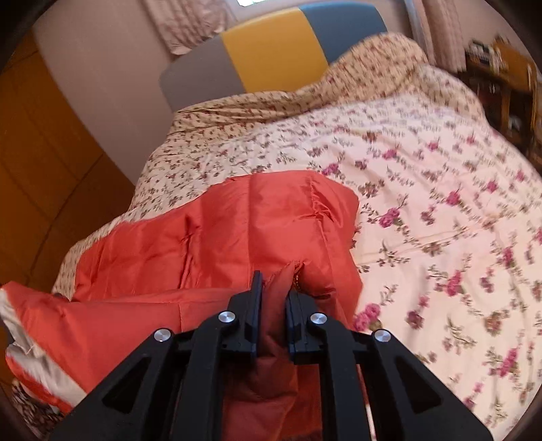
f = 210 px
Input: Along the camera's optical axis, how much farther is the spot at (326, 183) than the spot at (357, 306) (m)?
Output: roughly 0.039 meters
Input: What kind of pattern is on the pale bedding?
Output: A floral print
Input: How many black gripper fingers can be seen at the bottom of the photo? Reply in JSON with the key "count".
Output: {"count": 2}
Input: Is the spot at (125, 130) or the spot @ (237, 231) the nearer one?
Output: the spot @ (237, 231)
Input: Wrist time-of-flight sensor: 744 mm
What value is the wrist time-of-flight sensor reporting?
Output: 744 mm
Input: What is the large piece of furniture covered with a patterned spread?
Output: A bed
Input: Does the spot at (278, 400) lie beyond 0.2 meters of the camera? True or false?
Output: false
